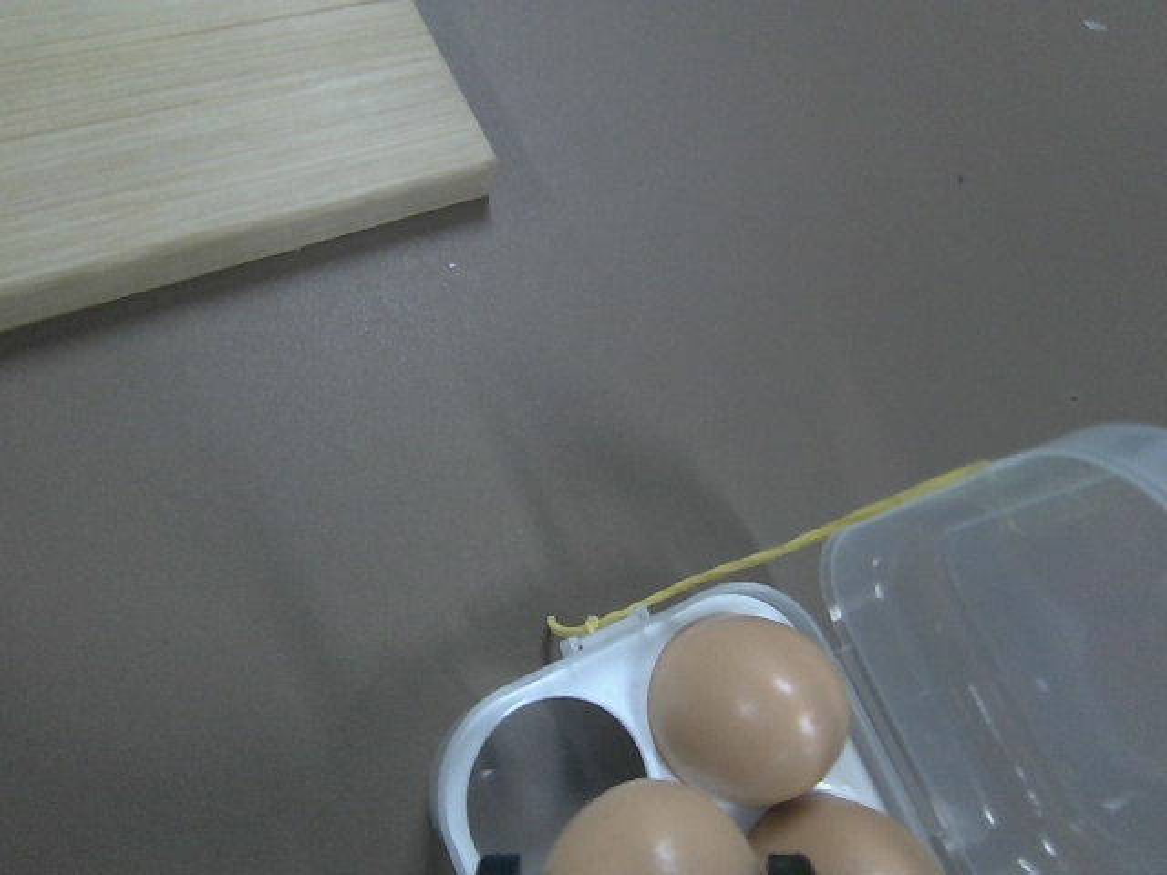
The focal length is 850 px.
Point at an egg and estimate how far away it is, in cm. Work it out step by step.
Pixel: (748, 697)
Edges: (650, 711), (848, 711)
Apparent size = 848 − 650 = 198 px
Actual size ≈ 4.4 cm
Distance from the camera = focal length × actual size / apparent size = 850 × 4.4 / 198 = 18.9 cm
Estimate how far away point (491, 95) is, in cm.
28.1
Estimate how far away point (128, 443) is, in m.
0.212
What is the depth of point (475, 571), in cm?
22.7
